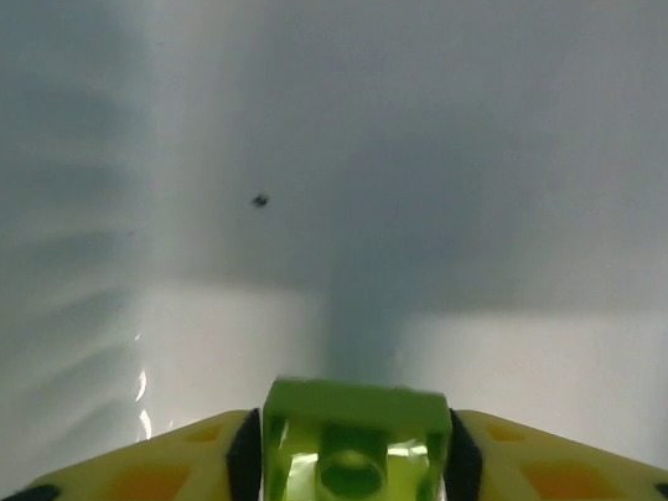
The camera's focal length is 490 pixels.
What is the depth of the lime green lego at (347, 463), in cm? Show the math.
Real size ≈ 3.1 cm
Endpoints: (264, 463), (444, 463)
Size in the image = 444 - 264 = 180 px
Depth = focal length * real size / size in the image = 490 * 3.1 / 180 = 8.4 cm
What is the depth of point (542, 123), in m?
0.105
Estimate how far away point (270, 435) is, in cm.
8.3
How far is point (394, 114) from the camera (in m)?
0.109
